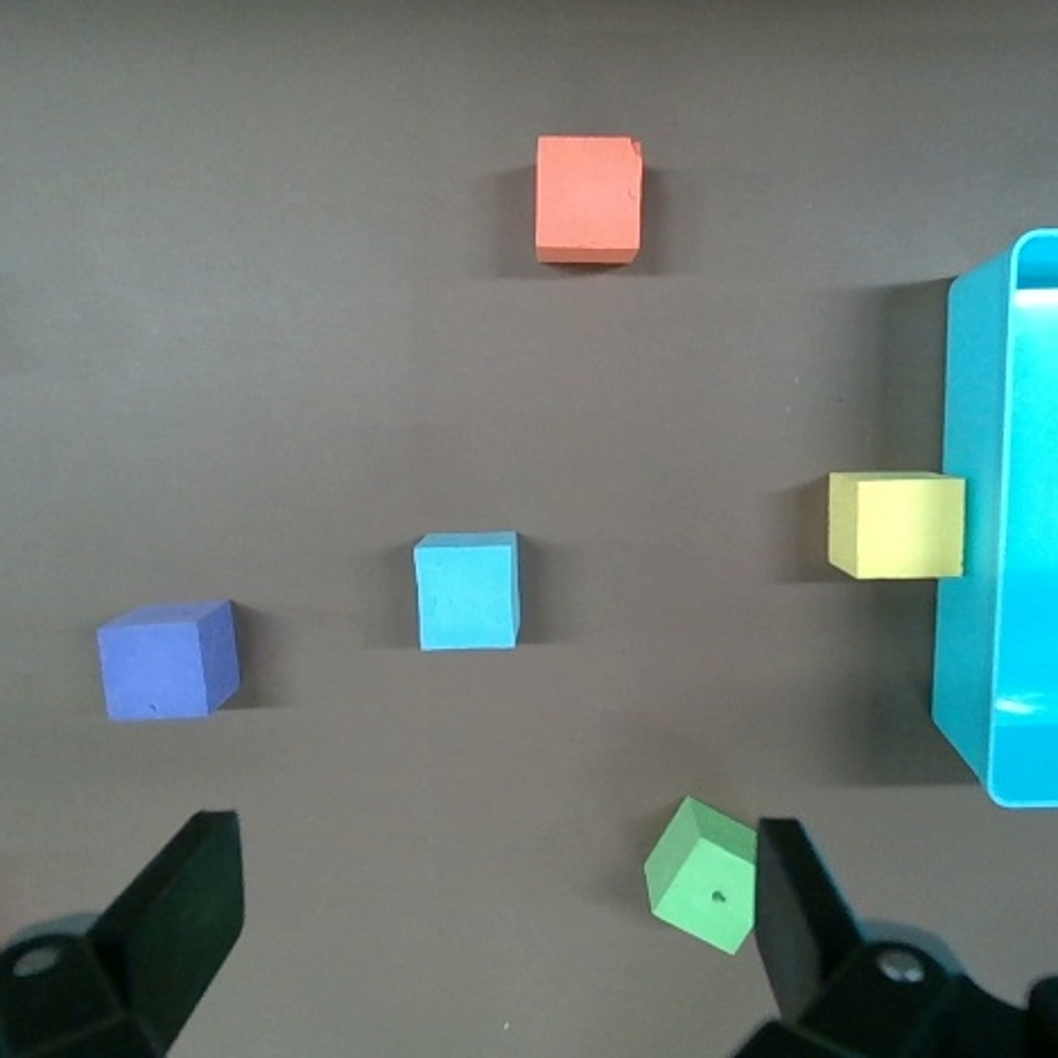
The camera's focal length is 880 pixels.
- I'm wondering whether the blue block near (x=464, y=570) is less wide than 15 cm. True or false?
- true
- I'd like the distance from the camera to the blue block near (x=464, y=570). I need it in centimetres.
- around 52.3 cm
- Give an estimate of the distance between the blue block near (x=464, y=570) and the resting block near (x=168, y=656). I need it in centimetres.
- around 18.9 cm
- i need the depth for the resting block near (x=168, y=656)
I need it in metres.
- around 0.531 m
